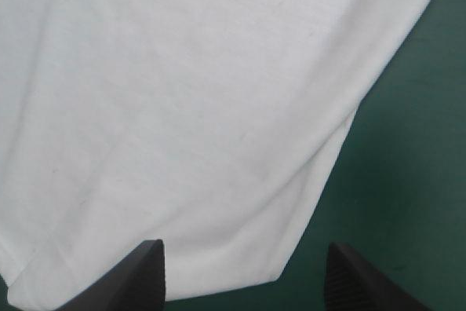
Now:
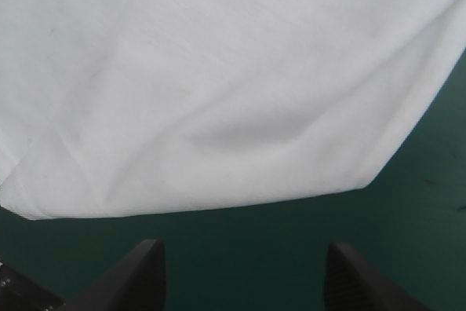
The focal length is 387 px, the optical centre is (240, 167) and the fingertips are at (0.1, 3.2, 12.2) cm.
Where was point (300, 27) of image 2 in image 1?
[219, 170]
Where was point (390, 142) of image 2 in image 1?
[287, 247]
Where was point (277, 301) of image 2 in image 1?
out of view
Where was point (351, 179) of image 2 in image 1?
[264, 274]
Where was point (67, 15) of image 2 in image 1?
[64, 161]
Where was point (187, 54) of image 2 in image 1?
[147, 187]
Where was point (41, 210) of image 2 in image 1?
[39, 306]
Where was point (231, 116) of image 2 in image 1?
[178, 230]
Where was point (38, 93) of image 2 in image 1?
[41, 215]
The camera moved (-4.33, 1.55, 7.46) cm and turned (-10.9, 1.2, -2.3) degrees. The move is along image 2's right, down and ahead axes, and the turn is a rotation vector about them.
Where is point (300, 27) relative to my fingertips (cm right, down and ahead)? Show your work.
Match in image 1: (219, 170)
Lens distortion: small
Without the rotation = (219, 170) rotated by (10.9, -1.2, 2.3) degrees = (212, 95)
Disparity in x = 212 - 300 = -88 px
Pixels from centre = 212 - 240 = -28 px
Depth = (focal length · move right - pixels from centre · move ahead) / disparity = (387 · (-4.33) - (-28) · 7.46) / (-88) = (-1675.71 - (-208.88)) / (-88) = -1466.83 / (-88) = 16.7 cm
Right of the camera = (x - centre x) · depth / focal length = (300 - 240) · 16.7 / 387 = 2.6 cm
Down from the camera = (y - centre y) · depth / focal length = (27 - 167) · 16.7 / 387 = -6.0 cm
Offset = (right, down, depth) - fingertips = (2.6, -6.0, 16.7) - (0.1, 3.2, 12.2) = (2.5, -9.2, 4.5) cm
Between the fingers? no
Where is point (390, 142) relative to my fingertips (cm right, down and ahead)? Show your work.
Match in image 1: (287, 247)
Lens distortion: small
Without the rotation = (287, 247) rotated by (10.9, -1.2, 2.3) degrees = (276, 174)
Disparity in x = 276 - 390 = -114 px
Pixels from centre = 276 - 240 = 36 px
Depth = (focal length · move right - pixels from centre · move ahead) / disparity = (387 · (-4.33) - 36 · 7.46) / (-114) = (-1675.71 - 268.56) / (-114) = -1944.27 / (-114) = 17.1 cm
Right of the camera = (x - centre x) · depth / focal length = (390 - 240) · 17.1 / 387 = 6.6 cm
Down from the camera = (y - centre y) · depth / focal length = (142 - 167) · 17.1 / 387 = -1.1 cm
Offset = (right, down, depth) - fingertips = (6.6, -1.1, 17.1) - (0.1, 3.2, 12.2) = (6.5, -4.3, 4.9) cm
Between the fingers? no
